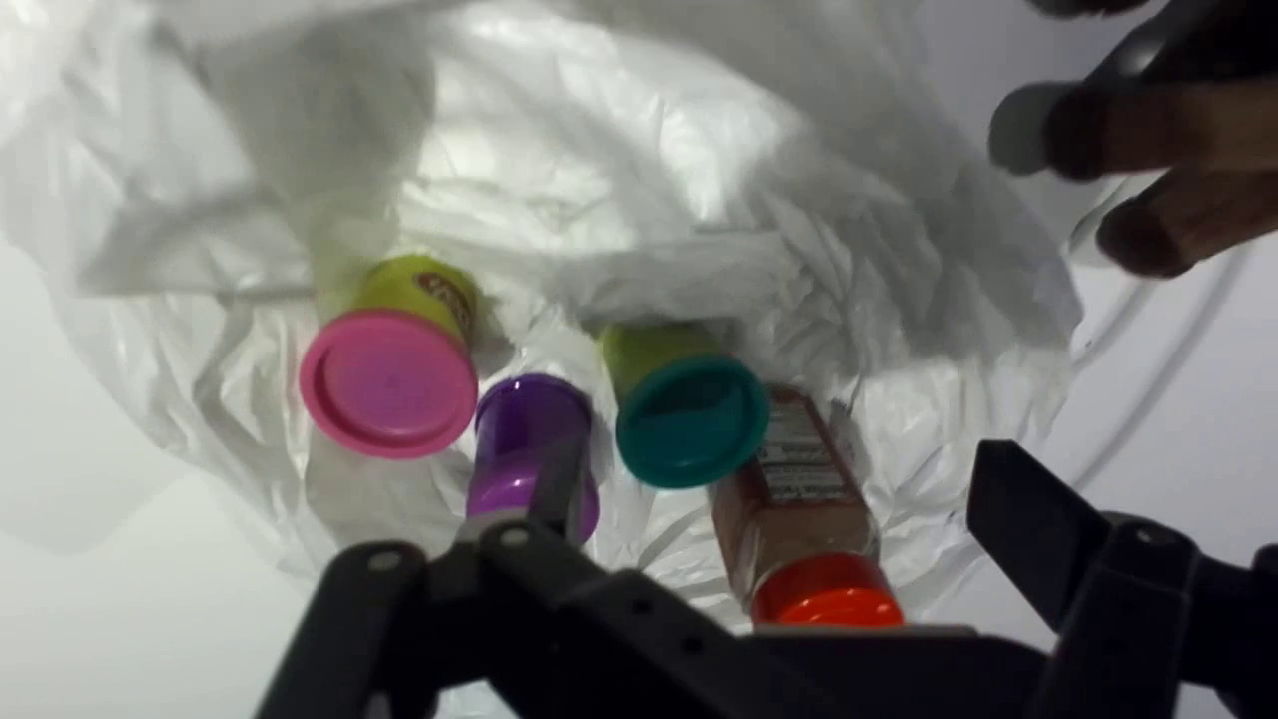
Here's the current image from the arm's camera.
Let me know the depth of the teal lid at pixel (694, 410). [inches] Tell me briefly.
The depth of the teal lid at pixel (694, 410) is 9.4 in.
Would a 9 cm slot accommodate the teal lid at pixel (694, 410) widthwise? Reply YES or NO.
YES
